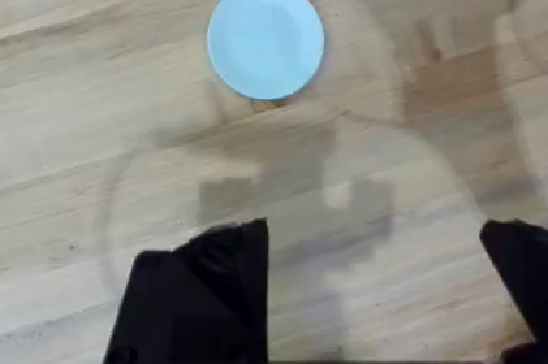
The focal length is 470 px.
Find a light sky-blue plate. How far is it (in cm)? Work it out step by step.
Position in the image: (264, 24)
Edges: (207, 40), (323, 40)
Size in the image = 323 − 207 = 116 px
Actual size ≈ 11.4 cm
Distance = focal length × actual size ÷ size in the image = 470 × 11.4 ÷ 116 = 46.2 cm
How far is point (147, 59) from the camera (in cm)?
46.6
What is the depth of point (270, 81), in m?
0.470
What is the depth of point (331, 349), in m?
0.498
